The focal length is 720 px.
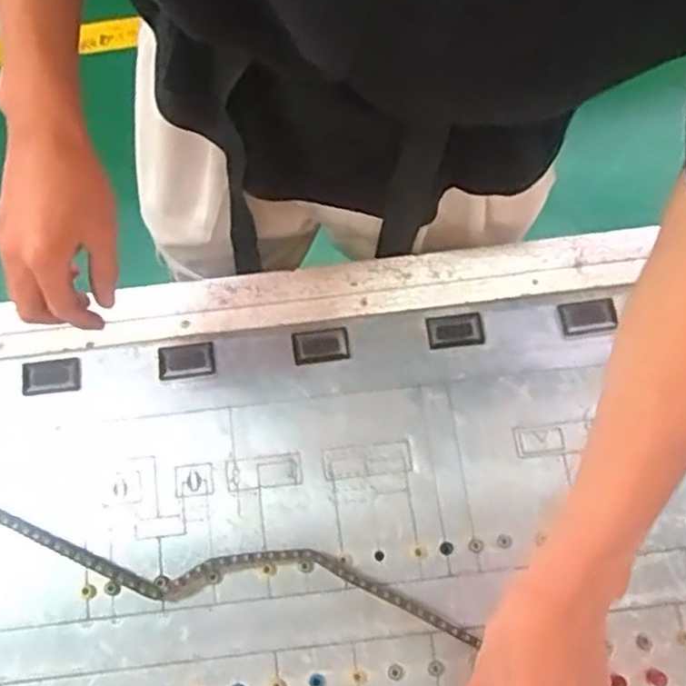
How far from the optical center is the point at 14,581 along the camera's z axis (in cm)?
54.4

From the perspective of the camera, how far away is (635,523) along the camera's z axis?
1.383ft

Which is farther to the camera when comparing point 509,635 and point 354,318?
point 354,318

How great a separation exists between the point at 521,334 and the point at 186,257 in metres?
0.342

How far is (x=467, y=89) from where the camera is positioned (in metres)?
0.373

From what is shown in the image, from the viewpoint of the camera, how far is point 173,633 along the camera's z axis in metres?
0.536

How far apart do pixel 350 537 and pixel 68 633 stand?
23.3 centimetres

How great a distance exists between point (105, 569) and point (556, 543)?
335 millimetres

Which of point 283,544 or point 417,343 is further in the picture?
point 417,343

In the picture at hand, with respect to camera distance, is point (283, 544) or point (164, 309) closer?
point (283, 544)

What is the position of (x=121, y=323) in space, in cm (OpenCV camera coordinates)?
(-19.4, -1.7, 62.0)

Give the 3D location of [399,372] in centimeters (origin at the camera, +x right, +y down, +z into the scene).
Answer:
(4.8, 2.5, 61.8)

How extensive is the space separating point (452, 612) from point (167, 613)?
0.735 feet

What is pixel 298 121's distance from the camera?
51.4 centimetres

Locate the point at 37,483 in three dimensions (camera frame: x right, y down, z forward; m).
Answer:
(-0.252, 0.116, 0.573)

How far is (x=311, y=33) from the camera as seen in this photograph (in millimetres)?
373

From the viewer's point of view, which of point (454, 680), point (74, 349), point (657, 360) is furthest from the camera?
point (74, 349)

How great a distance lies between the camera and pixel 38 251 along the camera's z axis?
46.0 cm

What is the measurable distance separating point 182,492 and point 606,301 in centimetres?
40.0

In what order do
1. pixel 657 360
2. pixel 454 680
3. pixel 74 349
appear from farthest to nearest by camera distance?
pixel 74 349, pixel 454 680, pixel 657 360

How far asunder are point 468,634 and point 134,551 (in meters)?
0.268

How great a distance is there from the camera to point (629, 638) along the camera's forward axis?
544mm

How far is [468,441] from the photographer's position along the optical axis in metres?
0.603
